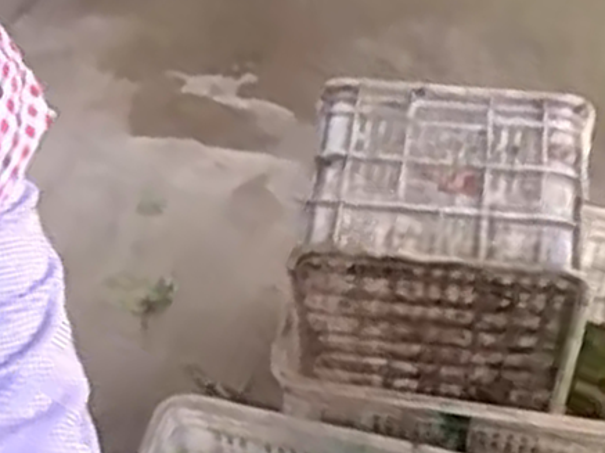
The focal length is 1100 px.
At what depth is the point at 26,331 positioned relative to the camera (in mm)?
415

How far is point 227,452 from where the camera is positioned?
152.3 centimetres

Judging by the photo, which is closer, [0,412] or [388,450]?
[0,412]

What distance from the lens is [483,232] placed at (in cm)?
129.4

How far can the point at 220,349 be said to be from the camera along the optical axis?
1832 mm

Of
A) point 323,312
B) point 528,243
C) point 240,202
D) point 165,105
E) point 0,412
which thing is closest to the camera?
point 0,412

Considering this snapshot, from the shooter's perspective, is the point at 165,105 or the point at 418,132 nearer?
the point at 418,132

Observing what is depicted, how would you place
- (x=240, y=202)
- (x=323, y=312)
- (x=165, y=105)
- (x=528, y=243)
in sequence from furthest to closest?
1. (x=165, y=105)
2. (x=240, y=202)
3. (x=323, y=312)
4. (x=528, y=243)

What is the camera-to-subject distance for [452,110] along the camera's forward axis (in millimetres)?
1432

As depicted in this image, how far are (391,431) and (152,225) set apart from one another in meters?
0.78

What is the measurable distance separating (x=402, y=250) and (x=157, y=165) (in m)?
1.07

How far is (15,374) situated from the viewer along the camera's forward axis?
0.40 meters

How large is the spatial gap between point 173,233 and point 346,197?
78.5cm

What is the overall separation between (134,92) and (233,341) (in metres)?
0.77

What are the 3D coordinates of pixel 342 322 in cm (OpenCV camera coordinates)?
(5.1, 12.1, 141.1)

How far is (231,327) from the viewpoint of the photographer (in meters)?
1.87

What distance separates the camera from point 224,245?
6.631ft

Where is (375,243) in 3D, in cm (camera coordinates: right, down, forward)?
(8.7, 1.9, 130.6)

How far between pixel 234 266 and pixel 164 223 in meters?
0.21

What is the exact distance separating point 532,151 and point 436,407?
1.201 feet

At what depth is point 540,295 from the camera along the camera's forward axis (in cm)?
129.4

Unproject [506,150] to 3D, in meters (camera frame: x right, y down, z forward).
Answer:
(0.258, -0.096, 1.386)

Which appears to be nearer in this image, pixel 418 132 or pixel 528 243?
pixel 528 243
